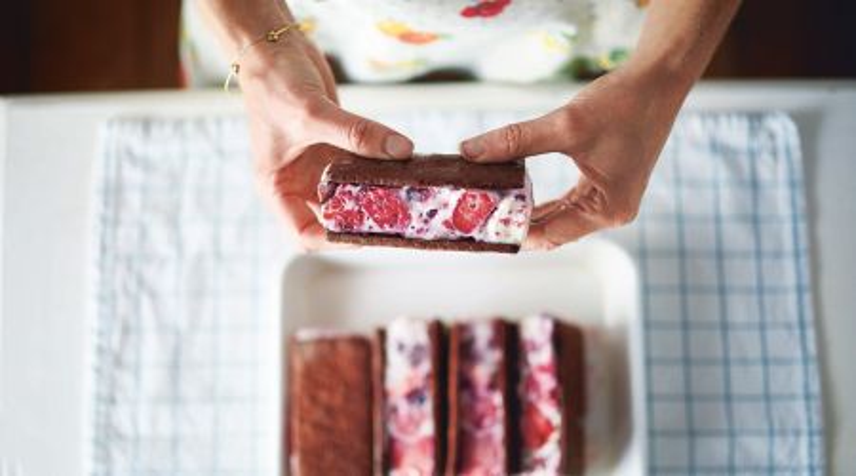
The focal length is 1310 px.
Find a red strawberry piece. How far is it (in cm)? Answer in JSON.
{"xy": [385, 208], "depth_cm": 66.7}
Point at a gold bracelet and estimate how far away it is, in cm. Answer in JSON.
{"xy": [257, 40], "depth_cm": 73.9}
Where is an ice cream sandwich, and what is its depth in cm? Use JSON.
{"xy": [427, 202], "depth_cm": 66.5}
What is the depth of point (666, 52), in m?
0.71
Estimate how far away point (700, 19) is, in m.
0.72
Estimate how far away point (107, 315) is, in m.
0.90
